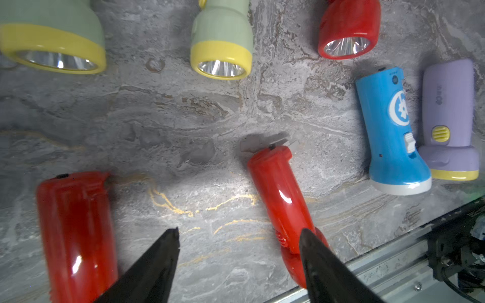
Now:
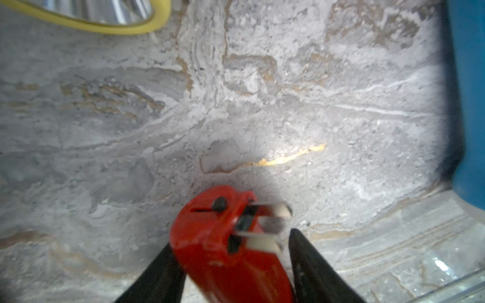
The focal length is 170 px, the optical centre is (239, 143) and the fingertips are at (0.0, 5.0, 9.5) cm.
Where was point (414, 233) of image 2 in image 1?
[353, 205]
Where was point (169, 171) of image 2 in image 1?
[224, 148]
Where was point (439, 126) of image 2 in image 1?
[359, 141]
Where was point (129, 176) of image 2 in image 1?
[203, 148]
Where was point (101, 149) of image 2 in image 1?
[192, 131]
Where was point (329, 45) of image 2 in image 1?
[305, 95]
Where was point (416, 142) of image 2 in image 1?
[349, 148]
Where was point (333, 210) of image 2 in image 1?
[307, 183]
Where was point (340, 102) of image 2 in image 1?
[310, 122]
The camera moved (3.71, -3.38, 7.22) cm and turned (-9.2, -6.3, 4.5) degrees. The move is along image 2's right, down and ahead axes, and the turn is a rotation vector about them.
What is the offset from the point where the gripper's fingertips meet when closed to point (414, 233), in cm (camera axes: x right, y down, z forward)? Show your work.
Match in image 1: (353, 205)
Lens distortion: small
Corrected for the turn = (353, 205) rotated by (9.2, 6.3, -4.5) degrees = (380, 169)
Disparity in y = 169 − 233 = -64 px
Pixels from centre = 169 − 143 = 26 px
Depth = (focal length × move down − pixels from centre × move ahead) ÷ disparity = (170 × (-3.38) − 26 × 7.22) ÷ (-64) = (-574.6 − 187.72) ÷ (-64) = -762.32 ÷ (-64) = 11.9 cm
Right of the camera ≈ 12.3 cm
Down from the camera ≈ 5.9 cm
Offset = (right, down, depth) − fingertips = (12.3, 5.9, 11.9) − (0.0, 5.0, 9.5) = (12.3, 0.9, 2.4) cm
Between the fingers? no
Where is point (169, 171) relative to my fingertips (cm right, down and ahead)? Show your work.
Match in image 1: (224, 148)
Lens distortion: small
Corrected for the turn = (224, 148) rotated by (9.2, 6.3, -4.5) degrees = (242, 121)
Disparity in x = 242 − 169 = 73 px
Pixels from centre = 242 − 239 = 3 px
Depth = (focal length × move right − pixels from centre × move ahead) ÷ disparity = (170 × 3.71 − 3 × 7.22) ÷ 73 = (630.7 − 21.66) ÷ 73 = 609.04 ÷ 73 = 8.3 cm
Right of the camera = (x − centre x) × depth ÷ focal length = (169 − 239) × 8.3 ÷ 170 = -3.4 cm
Down from the camera = (y − centre y) × depth ÷ focal length = (171 − 143) × 8.3 ÷ 170 = 1.4 cm
Offset = (right, down, depth) − fingertips = (-3.4, 1.4, 8.3) − (0.0, 5.0, 9.5) = (-3.4, -3.6, -1.2) cm
Between the fingers? no
